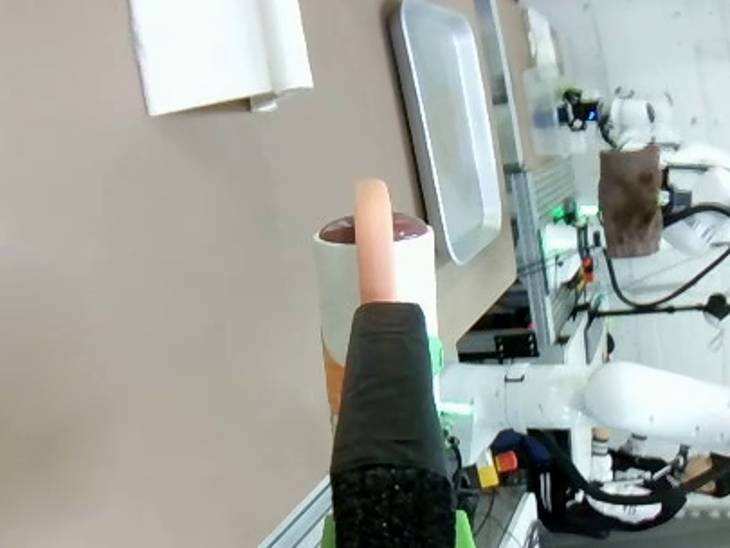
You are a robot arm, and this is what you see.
Q: Which of the surface at 530,137 and the surface at 119,399 is the camera farther from?
A: The surface at 530,137
Q: In this picture, how far from the camera is the surface at 575,226?
A: 2.20 m
Q: Could you work out the distance between the surface at 651,460 and the surface at 530,137?
A: 1.41 m
Q: What depth would a depth sensor at the camera report for the surface at 685,119?
A: 3.22 m
Q: At what distance from the camera does the surface at 651,460 appear?
A: 2.46 m
